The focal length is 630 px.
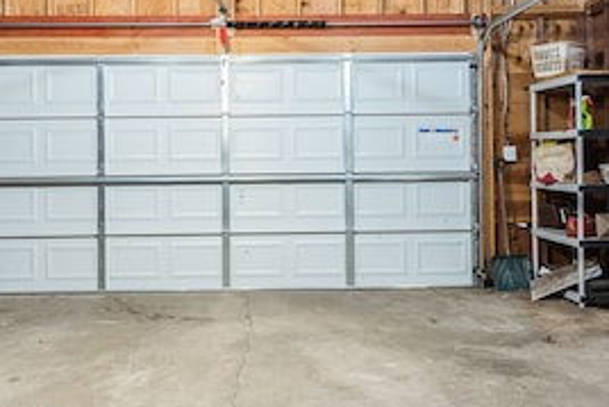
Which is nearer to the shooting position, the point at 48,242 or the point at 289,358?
the point at 289,358

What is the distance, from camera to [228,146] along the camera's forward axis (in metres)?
6.28

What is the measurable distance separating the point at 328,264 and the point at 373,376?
261cm

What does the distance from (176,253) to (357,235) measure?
1.85 metres

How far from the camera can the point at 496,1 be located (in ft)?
20.8

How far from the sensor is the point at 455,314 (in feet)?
17.5

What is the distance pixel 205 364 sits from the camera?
13.4ft

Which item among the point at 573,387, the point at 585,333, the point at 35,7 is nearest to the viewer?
the point at 573,387

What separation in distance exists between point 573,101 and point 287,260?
3.10 m

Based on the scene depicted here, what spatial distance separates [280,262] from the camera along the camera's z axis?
6.43 metres

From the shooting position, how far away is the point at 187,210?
6345mm

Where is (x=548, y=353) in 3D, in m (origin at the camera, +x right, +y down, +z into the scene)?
(1.61, 0.97, 4.30)

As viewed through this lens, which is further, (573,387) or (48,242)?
(48,242)

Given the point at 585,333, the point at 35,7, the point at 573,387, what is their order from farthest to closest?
the point at 35,7 → the point at 585,333 → the point at 573,387

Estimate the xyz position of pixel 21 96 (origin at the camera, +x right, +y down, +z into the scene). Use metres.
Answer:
(-2.87, -1.10, 6.19)

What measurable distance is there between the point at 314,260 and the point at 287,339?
6.10ft

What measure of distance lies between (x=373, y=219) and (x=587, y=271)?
1.99 meters

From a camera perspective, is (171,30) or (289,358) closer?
(289,358)

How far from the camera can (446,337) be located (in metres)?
4.68

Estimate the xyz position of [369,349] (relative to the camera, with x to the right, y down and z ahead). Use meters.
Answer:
(0.44, 0.97, 4.40)

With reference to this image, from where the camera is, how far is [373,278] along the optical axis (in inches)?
254

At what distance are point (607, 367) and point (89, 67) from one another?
5167 millimetres

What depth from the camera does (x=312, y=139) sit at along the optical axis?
6.34 meters
